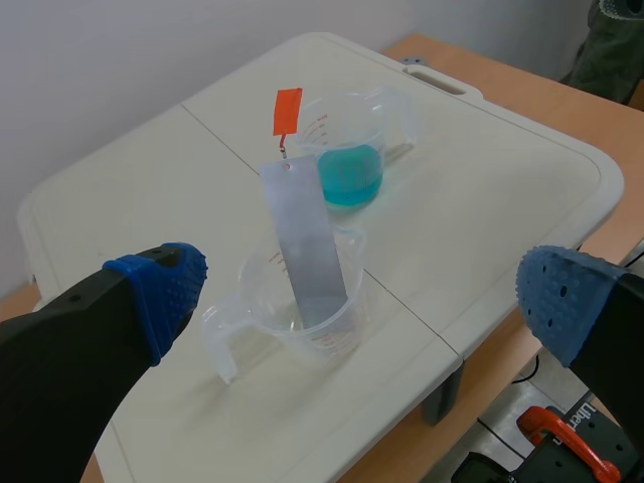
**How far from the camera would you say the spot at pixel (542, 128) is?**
It's 44.4 cm away.

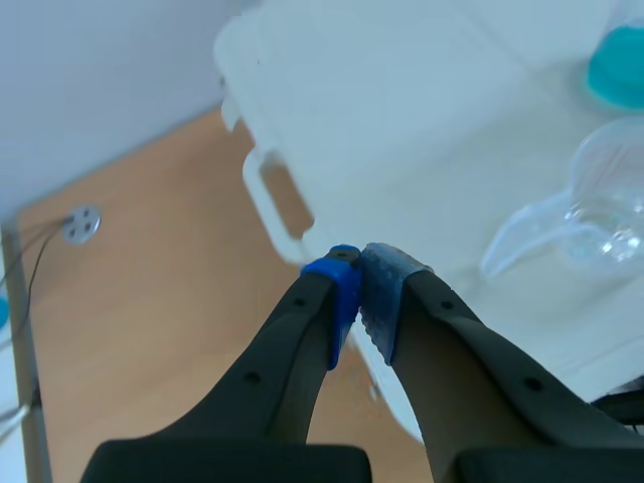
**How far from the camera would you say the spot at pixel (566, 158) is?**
It's 34.8 cm away.

